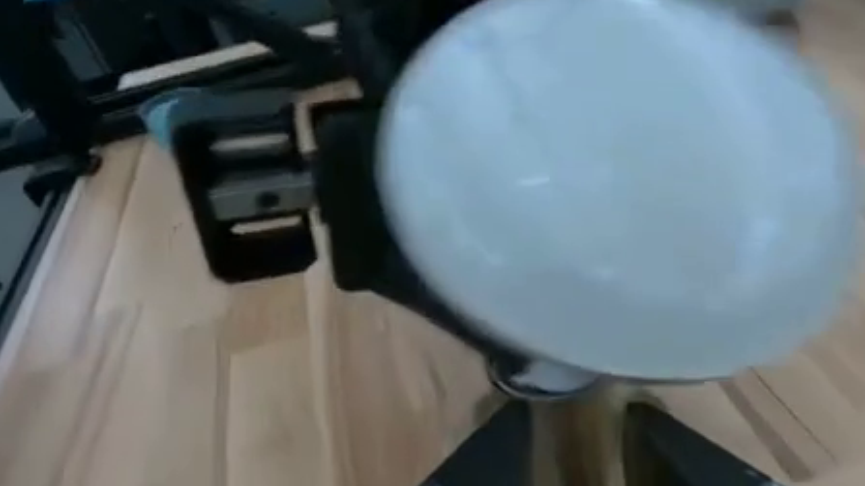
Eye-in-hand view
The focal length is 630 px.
**Tell me how to nudge the arm so it's aiming right at the white lightbulb at (x=620, y=159). [cm]**
right: 0.6 / up: 4.3

**How much distance separates the camera from the white lightbulb at (x=620, y=159) in cm? Digits only.**
11.0

